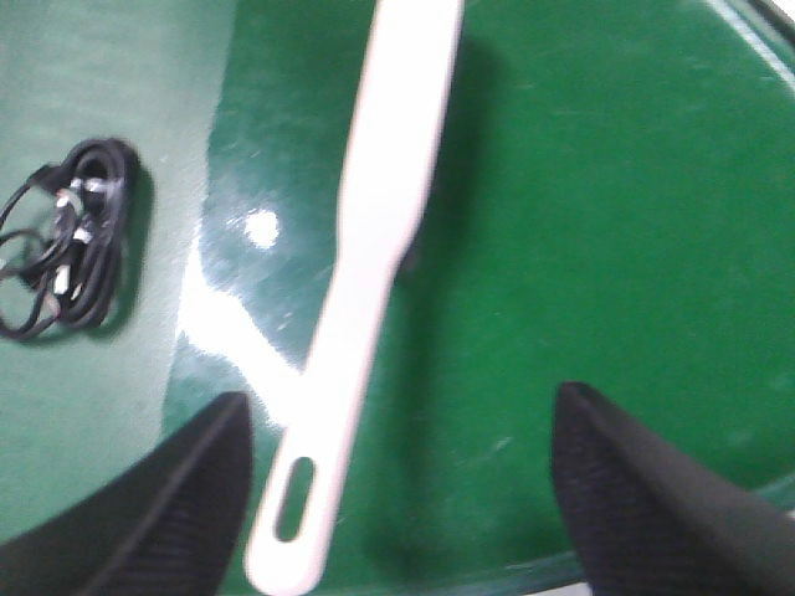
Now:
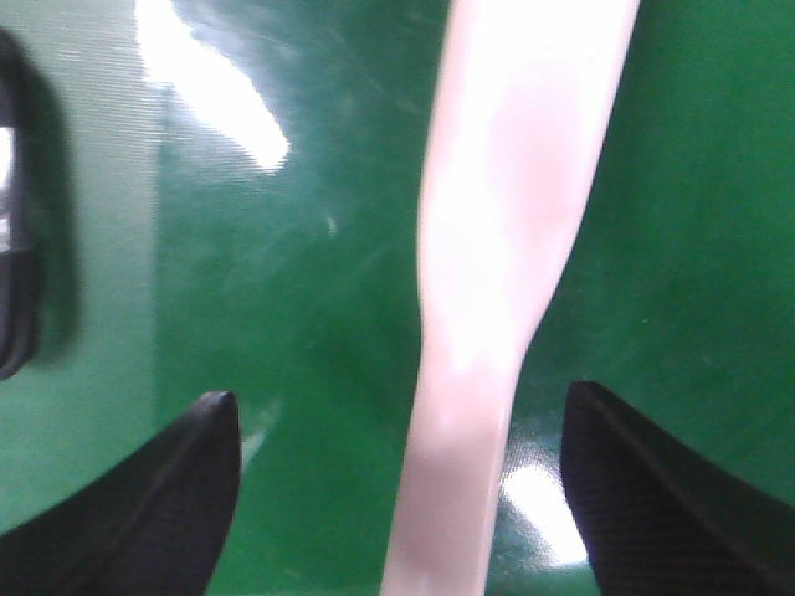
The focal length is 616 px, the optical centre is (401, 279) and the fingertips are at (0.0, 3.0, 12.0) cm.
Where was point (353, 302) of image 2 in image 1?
[309, 298]
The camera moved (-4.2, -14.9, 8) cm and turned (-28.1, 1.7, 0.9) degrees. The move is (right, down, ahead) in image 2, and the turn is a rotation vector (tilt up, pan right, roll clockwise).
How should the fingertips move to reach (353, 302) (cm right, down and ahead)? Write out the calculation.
Match in image 1: (309, 298)
Lens distortion: small
With the camera's turn undone = (309, 298) rotated by (28.1, -1.7, -0.9) degrees = (276, -25)
Shift in y = -25 − 302 = -327 px
Pixels from centre = -25 − 279 = -304 px
Depth = (focal length × move down − pixels from centre × move ahead) / shift = (616 × (-14.9) − (-304) × 8) / (-327) = (-9178.4 − (-2432)) / (-327) = -6746.4 / (-327) = 20.6 cm
Right of the camera = (x − centre x) × depth / focal length = (353 − 401) × 20.6 / 616 = -1.6 cm
Down from the camera = (y − centre y) × depth / focal length = (302 − 279) × 20.6 / 616 = 0.8 cm
Offset = (right, down, depth) − fingertips = (-1.6, 0.8, 20.6) − (0.0, 3.0, 12.0) = (-1.6, -2.2, 8.6) cm
Between the fingers? no
